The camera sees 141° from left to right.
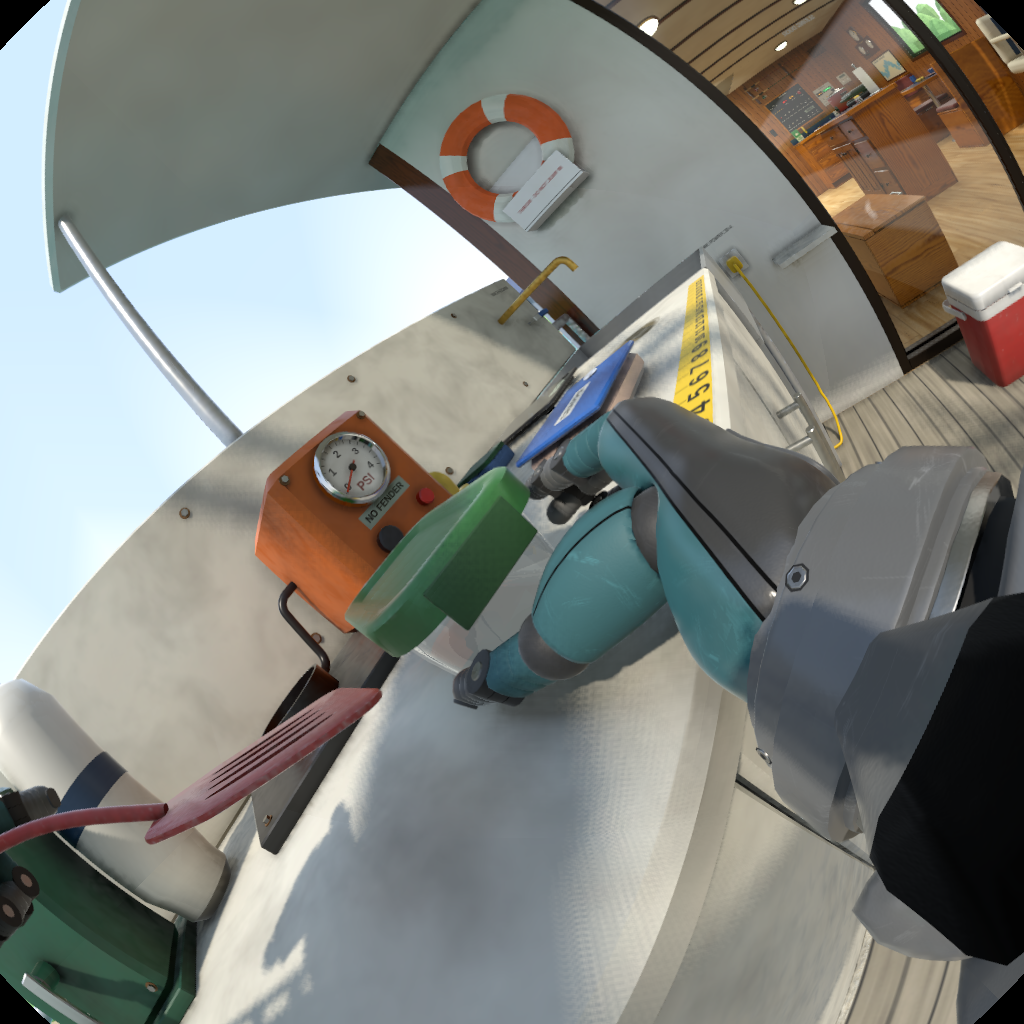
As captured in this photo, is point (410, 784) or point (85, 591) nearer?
point (410, 784)

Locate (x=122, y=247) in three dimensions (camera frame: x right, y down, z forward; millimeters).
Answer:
(-1187, -806, 672)

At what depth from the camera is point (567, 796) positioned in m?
0.104

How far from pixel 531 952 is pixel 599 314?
174.5 centimetres

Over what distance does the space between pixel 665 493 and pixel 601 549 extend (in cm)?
1.9

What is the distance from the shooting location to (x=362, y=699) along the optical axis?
11.6 centimetres

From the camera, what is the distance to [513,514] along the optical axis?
165mm

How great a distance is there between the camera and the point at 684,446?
0.085m

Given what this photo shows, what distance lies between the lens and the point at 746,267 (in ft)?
3.740

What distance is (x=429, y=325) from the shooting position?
944 mm

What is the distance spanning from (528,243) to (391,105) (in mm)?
898

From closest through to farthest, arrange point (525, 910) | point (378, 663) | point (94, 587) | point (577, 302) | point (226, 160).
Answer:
point (525, 910) → point (378, 663) → point (94, 587) → point (226, 160) → point (577, 302)

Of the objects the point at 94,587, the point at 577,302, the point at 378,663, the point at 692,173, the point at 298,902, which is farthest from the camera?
the point at 577,302

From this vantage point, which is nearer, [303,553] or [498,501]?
[498,501]

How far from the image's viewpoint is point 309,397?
67.3cm

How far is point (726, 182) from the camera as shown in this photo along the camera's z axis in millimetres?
970

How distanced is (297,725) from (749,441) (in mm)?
175

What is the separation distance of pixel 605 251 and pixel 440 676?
1586mm

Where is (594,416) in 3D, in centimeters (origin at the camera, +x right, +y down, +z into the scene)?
(6.4, -7.5, 31.5)

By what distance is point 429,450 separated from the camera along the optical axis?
79.5 centimetres

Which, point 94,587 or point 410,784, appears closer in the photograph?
point 410,784

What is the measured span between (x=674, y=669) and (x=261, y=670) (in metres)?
0.553

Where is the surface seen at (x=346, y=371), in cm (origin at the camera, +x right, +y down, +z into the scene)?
(-32.6, -27.7, 74.4)
